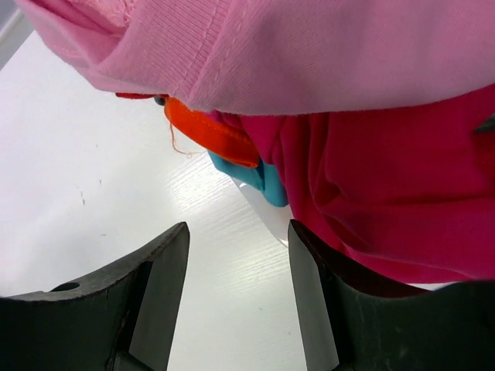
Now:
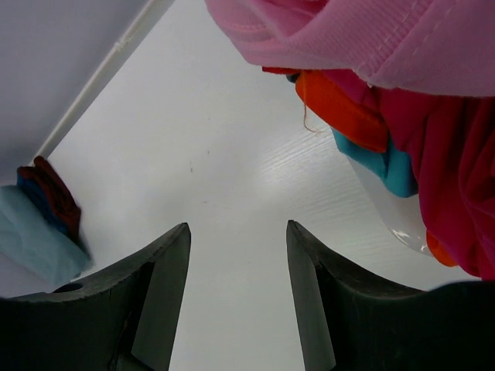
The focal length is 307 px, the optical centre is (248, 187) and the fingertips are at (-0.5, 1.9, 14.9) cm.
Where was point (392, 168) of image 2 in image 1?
[267, 180]
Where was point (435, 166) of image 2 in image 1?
[294, 176]
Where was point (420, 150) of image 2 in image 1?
[281, 162]
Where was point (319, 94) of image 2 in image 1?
[185, 116]
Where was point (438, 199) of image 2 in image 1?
[306, 206]
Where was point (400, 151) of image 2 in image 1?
[268, 164]
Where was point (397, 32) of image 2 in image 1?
[196, 59]
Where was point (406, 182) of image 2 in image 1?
[280, 192]
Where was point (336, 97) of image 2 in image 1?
[202, 118]
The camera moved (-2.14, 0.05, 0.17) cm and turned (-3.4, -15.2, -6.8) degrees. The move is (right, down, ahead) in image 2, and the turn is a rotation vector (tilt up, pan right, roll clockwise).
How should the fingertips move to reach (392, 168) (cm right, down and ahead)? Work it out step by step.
In image 1: (267, 180)
Lens distortion: small
Corrected for the turn = (267, 180) rotated by (3.4, 15.2, 6.8) degrees = (354, 168)
Shift in x = 354 - 392 = -38 px
Pixels from centre = 354 - 248 = 106 px
Depth = (focal length * move right - pixels from centre * move ahead) / shift = (307 * (-2.14) - 106 * 0.17) / (-38) = (-656.98 - 18.02) / (-38) = -675 / (-38) = 17.8 cm
Right of the camera = (x - centre x) * depth / focal length = (392 - 248) * 17.8 / 307 = 8.3 cm
Down from the camera = (y - centre y) * depth / focal length = (168 - 187) * 17.8 / 307 = -1.1 cm
Offset = (right, down, depth) - fingertips = (8.3, -1.1, 17.8) - (-0.5, 1.9, 14.9) = (8.8, -3.0, 2.9) cm
Would the fingertips close on that exact spot? no
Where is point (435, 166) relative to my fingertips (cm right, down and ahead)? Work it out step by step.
In image 1: (294, 176)
Lens distortion: small
Corrected for the turn = (294, 176) rotated by (3.4, 15.2, 6.8) degrees = (385, 167)
Shift in x = 385 - 435 = -50 px
Pixels from centre = 385 - 248 = 137 px
Depth = (focal length * move right - pixels from centre * move ahead) / shift = (307 * (-2.14) - 137 * 0.17) / (-50) = (-656.98 - 23.29) / (-50) = -680.27 / (-50) = 13.6 cm
Right of the camera = (x - centre x) * depth / focal length = (435 - 248) * 13.6 / 307 = 8.3 cm
Down from the camera = (y - centre y) * depth / focal length = (166 - 187) * 13.6 / 307 = -0.9 cm
Offset = (right, down, depth) - fingertips = (8.3, -0.9, 13.6) - (-0.5, 1.9, 14.9) = (8.8, -2.8, -1.3) cm
Would the fingertips close on that exact spot? no
